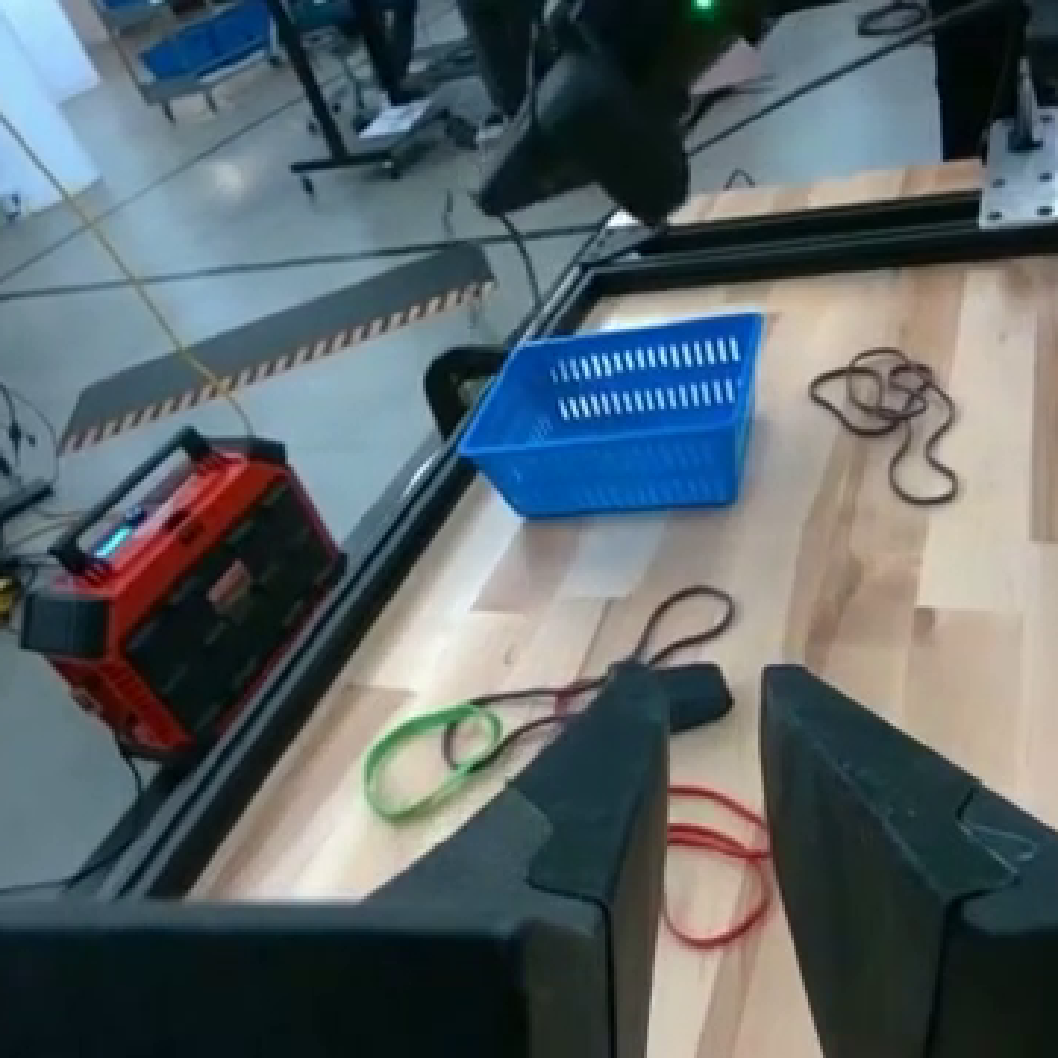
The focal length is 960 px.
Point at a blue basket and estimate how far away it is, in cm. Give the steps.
Pixel: (636, 454)
Edge pixels: (469, 432), (753, 407)
Size in pixels = √((753 - 469)² + (432 - 407)²) = 285 px
Actual size ≈ 15.6 cm
Depth = focal length × actual size / size in pixels = 960 × 15.6 / 285 = 52.5 cm
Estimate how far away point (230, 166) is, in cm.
506.2
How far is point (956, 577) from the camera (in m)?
0.418
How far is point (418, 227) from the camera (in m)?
3.605
